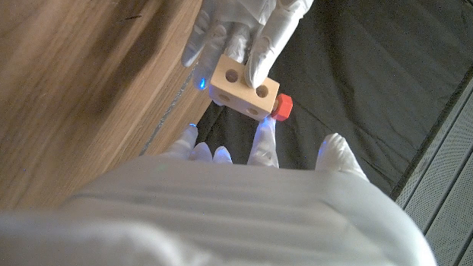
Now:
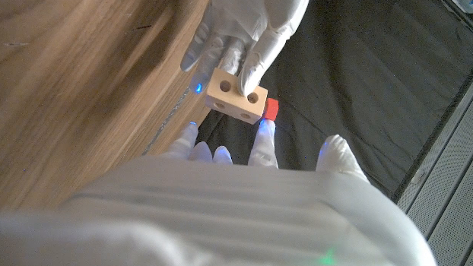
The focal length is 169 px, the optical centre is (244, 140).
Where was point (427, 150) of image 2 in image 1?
[431, 138]
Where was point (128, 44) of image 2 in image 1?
[117, 37]
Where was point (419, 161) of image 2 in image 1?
[422, 150]
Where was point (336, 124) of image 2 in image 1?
[339, 116]
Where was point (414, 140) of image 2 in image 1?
[417, 130]
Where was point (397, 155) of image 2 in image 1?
[400, 145]
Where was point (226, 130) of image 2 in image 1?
[227, 124]
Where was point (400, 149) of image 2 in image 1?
[403, 139]
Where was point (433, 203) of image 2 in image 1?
[434, 191]
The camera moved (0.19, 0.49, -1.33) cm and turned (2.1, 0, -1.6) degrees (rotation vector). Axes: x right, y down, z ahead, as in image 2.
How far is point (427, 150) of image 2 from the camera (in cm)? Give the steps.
Same point in image 1: (431, 138)
Lens distortion: small
Corrected for the turn = (431, 138) rotated by (-2.1, 0, 1.6) degrees = (431, 149)
Parallax in x = 431 - 427 = 4 px, too small to triangulate
Estimated depth: about 72.1 cm
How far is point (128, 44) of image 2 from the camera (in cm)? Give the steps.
Same point in image 1: (117, 37)
Lens distortion: small, but non-square pixels can throw off triangulation
Estimated depth: about 20.7 cm
